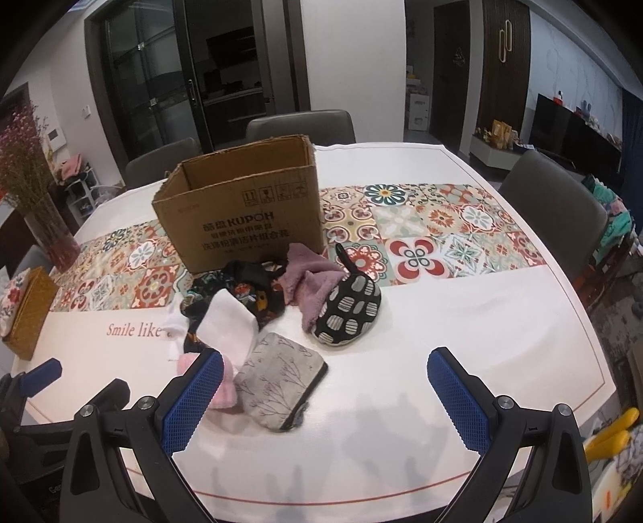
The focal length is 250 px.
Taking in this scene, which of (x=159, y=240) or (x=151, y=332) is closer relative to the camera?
(x=151, y=332)

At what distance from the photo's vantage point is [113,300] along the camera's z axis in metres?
0.362

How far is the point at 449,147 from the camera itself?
2.629 m

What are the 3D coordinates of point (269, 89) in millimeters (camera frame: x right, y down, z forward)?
(-394, -1313, 1339)

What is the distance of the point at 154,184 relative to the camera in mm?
724

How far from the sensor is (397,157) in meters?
0.651

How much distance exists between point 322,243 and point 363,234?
86mm

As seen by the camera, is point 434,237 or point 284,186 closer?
point 284,186

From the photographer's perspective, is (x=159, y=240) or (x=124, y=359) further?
(x=159, y=240)

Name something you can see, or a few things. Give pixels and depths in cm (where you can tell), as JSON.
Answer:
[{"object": "pink fluffy band", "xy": [223, 392]}, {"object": "black-and-white spotted mitt", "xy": [348, 310], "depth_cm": 26.8}, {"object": "white folded cloth", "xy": [231, 334], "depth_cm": 28.0}, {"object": "open cardboard box", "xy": [245, 209], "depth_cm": 30.8}, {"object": "mauve cloth", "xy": [310, 278], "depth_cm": 31.0}, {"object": "black patterned scarf", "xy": [237, 290], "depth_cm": 29.5}]

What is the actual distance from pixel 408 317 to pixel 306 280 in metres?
0.140

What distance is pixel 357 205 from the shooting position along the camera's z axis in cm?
48.1

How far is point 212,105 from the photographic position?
2.626 metres

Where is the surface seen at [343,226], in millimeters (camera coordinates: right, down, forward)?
(32, -91, 439)

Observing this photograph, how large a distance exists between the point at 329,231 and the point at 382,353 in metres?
0.235

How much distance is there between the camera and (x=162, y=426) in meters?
0.056

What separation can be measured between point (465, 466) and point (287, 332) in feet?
0.900

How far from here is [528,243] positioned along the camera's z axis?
38.5 cm
